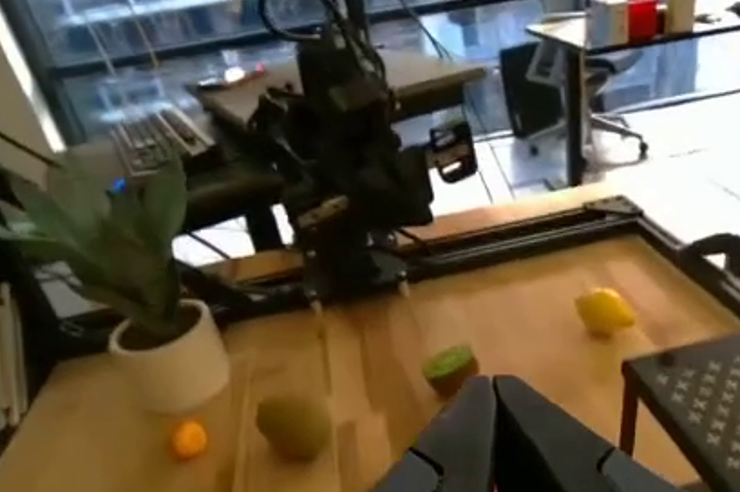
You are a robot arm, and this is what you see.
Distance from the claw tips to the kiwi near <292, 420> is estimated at 16.0 inches.
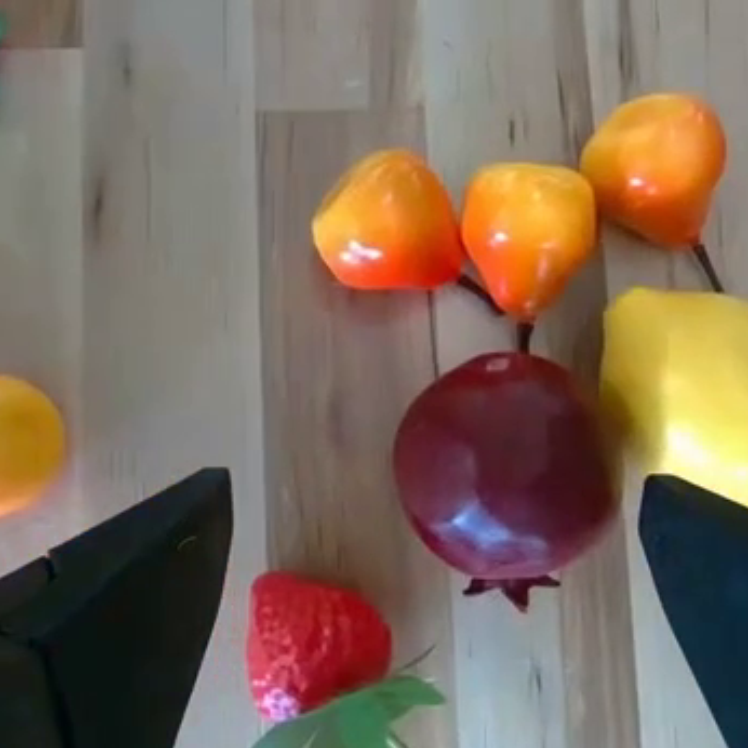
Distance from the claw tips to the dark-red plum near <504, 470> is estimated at 1.0 inches.
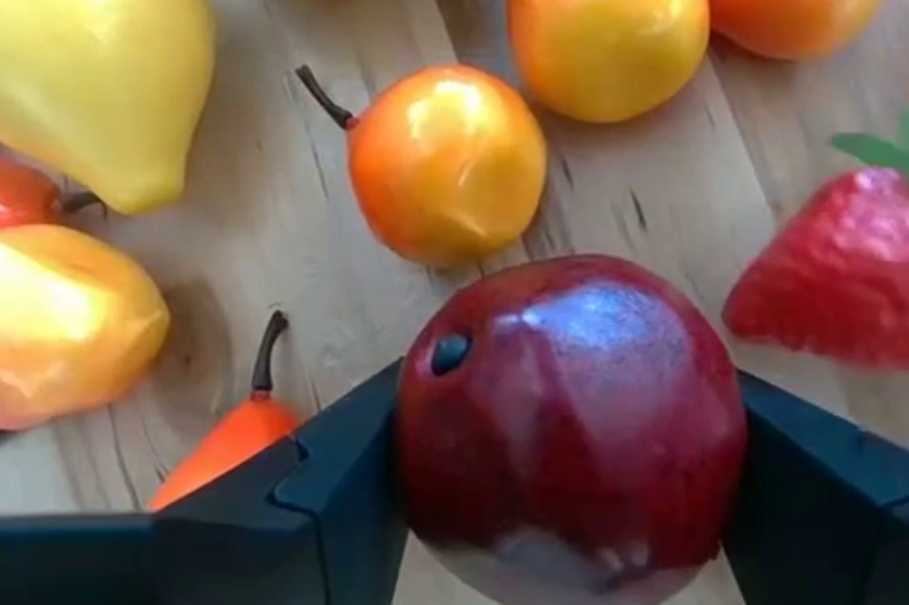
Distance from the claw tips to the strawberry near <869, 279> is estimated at 1.9 inches.
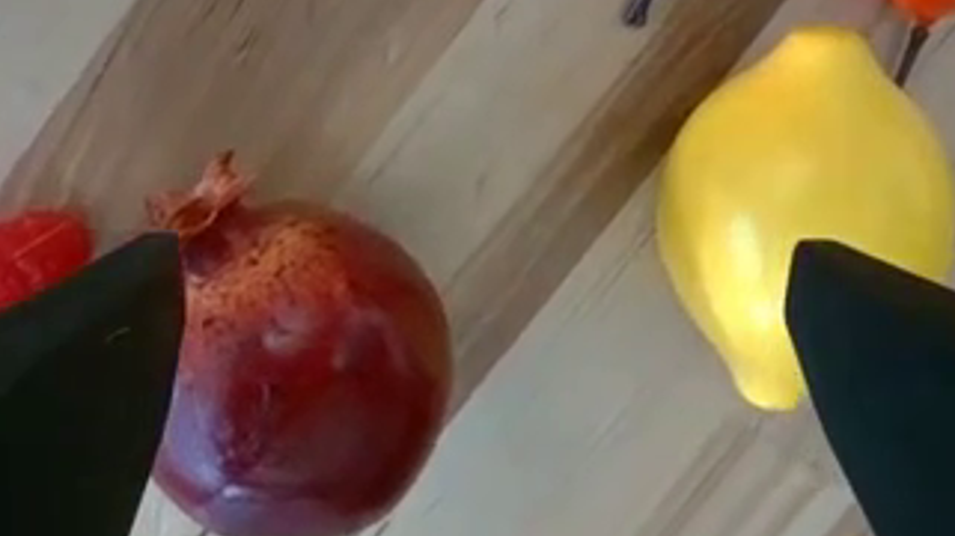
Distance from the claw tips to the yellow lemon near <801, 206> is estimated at 2.2 inches.
